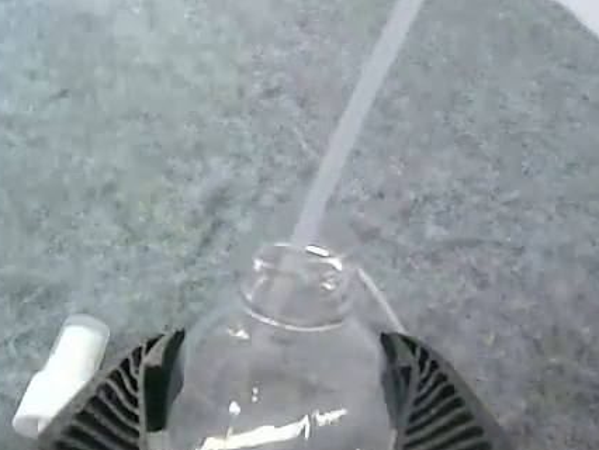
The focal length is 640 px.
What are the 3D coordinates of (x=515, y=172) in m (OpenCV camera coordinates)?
(0.108, -0.027, 0.323)

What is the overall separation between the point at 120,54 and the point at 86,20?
29 mm

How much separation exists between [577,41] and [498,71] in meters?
0.07

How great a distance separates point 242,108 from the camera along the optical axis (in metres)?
0.31

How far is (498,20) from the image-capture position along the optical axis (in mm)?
393

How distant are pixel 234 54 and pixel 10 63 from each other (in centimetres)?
10.8

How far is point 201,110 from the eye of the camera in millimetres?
306

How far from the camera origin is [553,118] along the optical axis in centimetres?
35.1

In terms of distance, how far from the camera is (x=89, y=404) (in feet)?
0.32

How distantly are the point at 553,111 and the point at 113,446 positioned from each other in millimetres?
324

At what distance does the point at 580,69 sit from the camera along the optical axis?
14.90 inches

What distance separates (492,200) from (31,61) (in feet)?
0.75

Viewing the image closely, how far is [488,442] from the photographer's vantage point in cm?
9.3

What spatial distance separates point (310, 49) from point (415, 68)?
0.06m

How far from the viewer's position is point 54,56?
0.31 meters

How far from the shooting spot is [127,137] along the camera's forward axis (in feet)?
0.94

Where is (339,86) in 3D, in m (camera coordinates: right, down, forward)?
(0.021, -0.072, 0.330)

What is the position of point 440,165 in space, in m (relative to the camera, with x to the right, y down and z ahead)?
(0.070, -0.029, 0.316)
